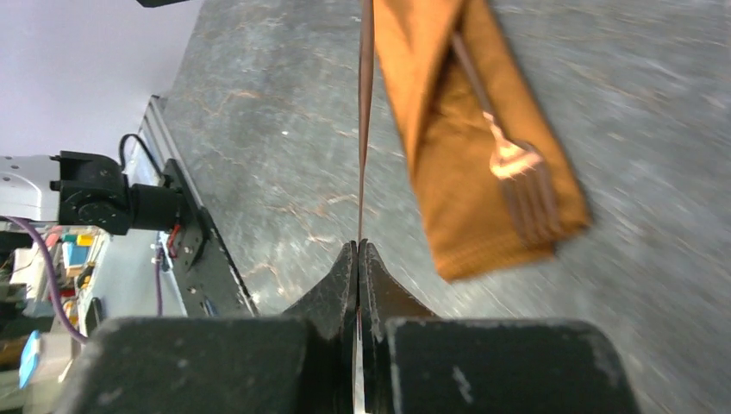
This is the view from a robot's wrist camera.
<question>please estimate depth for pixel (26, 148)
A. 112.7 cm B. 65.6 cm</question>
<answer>B</answer>
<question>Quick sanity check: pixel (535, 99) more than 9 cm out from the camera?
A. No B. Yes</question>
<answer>B</answer>
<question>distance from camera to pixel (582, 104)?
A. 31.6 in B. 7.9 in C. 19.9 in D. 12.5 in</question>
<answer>B</answer>
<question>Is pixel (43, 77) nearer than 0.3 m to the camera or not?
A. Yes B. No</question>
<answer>B</answer>
